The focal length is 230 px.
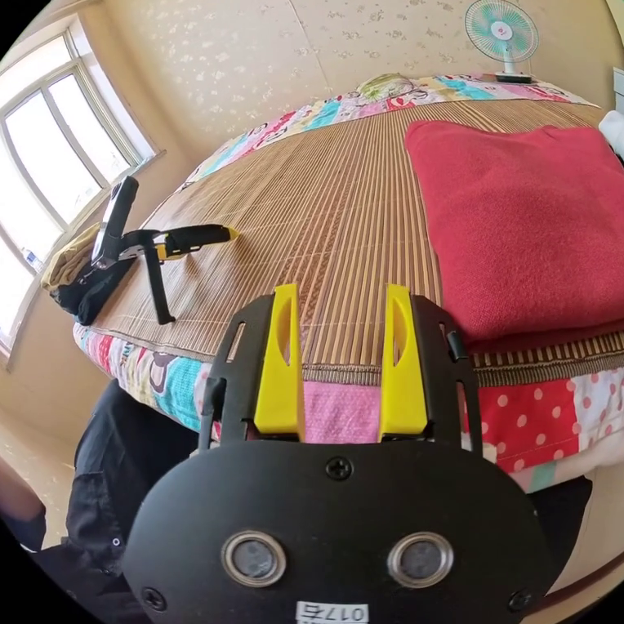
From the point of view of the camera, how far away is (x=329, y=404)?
0.183 metres

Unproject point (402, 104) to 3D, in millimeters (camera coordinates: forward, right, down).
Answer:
(673, 369, -891)

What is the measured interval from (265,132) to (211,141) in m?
0.892

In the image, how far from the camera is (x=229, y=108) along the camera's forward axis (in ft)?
4.506

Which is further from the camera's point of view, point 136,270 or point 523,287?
point 136,270

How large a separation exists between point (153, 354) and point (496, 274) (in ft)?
1.490

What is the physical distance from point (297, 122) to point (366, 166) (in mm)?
976

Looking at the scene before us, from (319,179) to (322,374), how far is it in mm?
424

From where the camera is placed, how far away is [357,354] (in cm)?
20.1

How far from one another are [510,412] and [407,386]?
12.9 cm

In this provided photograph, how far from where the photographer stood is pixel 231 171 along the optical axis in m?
0.848

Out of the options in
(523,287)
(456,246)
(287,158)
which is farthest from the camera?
(287,158)

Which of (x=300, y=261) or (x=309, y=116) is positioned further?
(x=309, y=116)

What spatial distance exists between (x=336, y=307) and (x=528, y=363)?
187 millimetres

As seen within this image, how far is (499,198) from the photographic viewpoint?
0.119 meters

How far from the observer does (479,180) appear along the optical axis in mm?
139

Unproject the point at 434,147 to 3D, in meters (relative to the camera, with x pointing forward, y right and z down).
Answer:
(0.200, 0.142, -0.193)

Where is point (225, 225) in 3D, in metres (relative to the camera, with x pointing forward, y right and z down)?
(0.507, -0.211, -0.201)

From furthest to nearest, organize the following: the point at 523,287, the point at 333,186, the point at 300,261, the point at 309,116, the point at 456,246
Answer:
the point at 309,116
the point at 333,186
the point at 300,261
the point at 456,246
the point at 523,287

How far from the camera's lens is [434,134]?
8.43 inches

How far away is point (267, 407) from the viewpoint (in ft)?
0.226

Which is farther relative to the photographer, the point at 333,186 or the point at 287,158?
the point at 287,158

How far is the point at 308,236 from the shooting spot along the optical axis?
338 millimetres
